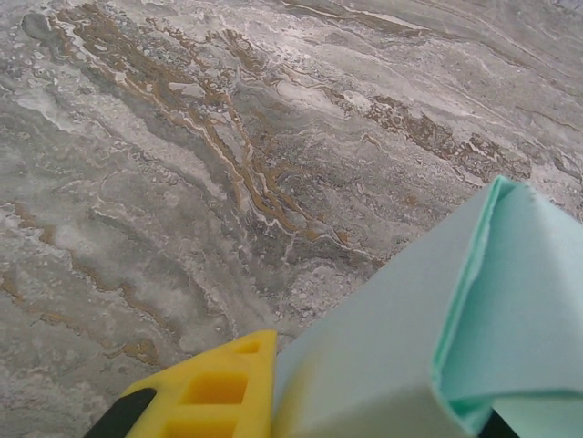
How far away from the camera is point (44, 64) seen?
5.78 inches

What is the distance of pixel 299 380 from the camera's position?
67mm

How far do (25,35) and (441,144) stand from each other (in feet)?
0.702

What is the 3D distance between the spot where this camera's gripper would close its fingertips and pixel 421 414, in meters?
0.043

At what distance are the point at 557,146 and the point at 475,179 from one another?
10.2 cm

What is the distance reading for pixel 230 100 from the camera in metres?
0.173

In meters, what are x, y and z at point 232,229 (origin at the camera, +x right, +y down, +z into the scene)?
(-0.026, 0.004, 0.146)

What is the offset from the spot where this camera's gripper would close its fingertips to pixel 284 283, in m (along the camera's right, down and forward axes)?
(-0.006, -0.009, 0.051)

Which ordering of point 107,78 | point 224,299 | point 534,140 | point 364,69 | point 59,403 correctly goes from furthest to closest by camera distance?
1. point 534,140
2. point 364,69
3. point 107,78
4. point 224,299
5. point 59,403

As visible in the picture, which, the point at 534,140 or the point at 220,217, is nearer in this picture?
the point at 220,217

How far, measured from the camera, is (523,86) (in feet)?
0.913

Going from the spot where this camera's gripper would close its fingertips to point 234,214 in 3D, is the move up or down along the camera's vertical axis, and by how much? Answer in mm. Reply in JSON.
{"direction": "up", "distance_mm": 37}

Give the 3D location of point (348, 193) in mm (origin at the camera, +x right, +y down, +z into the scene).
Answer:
(25, -12, 174)

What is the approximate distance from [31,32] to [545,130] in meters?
0.318

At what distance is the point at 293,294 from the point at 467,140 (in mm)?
158

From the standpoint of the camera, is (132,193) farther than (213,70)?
No

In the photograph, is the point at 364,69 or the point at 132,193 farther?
the point at 364,69

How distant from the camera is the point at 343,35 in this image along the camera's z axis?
0.739 ft

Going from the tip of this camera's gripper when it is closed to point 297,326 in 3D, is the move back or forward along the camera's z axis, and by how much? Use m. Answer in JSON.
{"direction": "forward", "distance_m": 0.046}

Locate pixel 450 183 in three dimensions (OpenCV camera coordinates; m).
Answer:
(0.088, -0.020, 0.203)

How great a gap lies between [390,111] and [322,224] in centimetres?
9.2

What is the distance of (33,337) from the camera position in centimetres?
10.9

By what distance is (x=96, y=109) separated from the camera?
147 mm

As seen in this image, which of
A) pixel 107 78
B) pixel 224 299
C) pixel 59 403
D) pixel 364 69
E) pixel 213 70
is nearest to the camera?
pixel 59 403

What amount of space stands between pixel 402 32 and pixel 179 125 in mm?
181

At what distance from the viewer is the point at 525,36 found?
12.50 inches

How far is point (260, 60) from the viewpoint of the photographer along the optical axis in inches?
7.51
